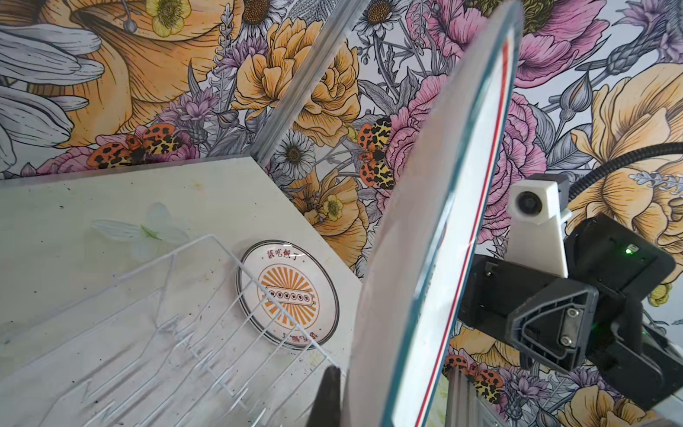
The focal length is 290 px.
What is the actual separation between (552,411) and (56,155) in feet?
3.433

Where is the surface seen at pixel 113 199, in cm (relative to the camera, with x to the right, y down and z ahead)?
(-33.8, -1.9, 44.3)

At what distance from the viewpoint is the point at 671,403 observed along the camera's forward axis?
0.272m

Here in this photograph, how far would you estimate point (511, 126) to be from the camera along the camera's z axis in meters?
0.563

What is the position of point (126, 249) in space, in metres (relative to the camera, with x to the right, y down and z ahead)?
(-0.293, 0.046, 0.407)

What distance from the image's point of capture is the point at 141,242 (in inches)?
16.85

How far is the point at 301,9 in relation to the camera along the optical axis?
0.556m

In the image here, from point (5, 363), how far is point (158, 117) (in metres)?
0.355

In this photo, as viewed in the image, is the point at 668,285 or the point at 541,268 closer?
the point at 541,268

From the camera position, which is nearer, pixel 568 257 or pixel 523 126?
pixel 568 257

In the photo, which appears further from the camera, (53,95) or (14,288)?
(53,95)

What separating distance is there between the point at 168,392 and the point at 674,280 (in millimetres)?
828

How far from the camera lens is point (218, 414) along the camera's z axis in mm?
348

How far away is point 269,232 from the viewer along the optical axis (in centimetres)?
61.0

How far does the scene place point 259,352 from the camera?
1.406ft

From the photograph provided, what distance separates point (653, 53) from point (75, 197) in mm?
898

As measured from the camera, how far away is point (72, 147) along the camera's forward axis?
0.425m
